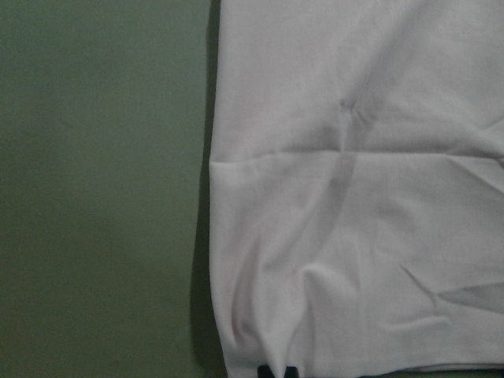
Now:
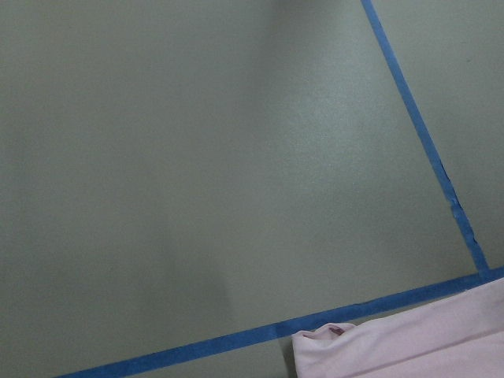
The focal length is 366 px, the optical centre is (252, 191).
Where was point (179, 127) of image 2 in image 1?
out of view
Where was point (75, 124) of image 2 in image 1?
out of view
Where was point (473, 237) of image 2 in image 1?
out of view
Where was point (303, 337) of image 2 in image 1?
out of view
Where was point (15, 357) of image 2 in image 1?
out of view
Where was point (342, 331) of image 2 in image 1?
out of view
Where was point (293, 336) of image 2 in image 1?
out of view
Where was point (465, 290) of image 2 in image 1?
out of view
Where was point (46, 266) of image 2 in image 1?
out of view
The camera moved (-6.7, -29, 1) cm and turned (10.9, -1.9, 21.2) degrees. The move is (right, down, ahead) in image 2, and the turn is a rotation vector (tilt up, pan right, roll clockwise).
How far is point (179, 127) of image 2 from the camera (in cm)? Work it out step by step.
Match in image 1: out of view, so can't triangulate
Estimated depth ≈ 29.9 cm
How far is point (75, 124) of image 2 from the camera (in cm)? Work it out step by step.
Match in image 1: out of view, so can't triangulate
Estimated depth ≈ 29.5 cm
